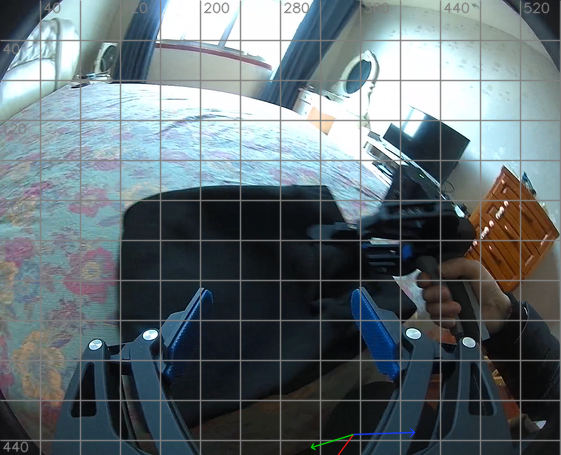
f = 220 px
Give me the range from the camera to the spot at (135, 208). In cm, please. About 22.5 cm
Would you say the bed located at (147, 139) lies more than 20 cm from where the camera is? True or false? True
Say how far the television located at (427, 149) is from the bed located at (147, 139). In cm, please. About 195.5 cm
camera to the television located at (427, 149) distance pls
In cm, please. About 143.7 cm
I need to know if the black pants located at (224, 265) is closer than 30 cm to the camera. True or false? True
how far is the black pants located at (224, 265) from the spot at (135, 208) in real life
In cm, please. About 14.2 cm
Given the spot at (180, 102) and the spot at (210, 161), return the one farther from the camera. The spot at (180, 102)
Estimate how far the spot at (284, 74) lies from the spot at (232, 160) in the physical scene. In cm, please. About 280.7 cm
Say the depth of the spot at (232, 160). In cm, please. About 45.9 cm
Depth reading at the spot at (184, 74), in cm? About 202.7 cm
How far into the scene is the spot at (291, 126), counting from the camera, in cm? About 101.2 cm
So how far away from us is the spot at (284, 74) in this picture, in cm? About 237.2 cm
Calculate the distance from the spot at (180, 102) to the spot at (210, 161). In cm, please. About 60.9 cm
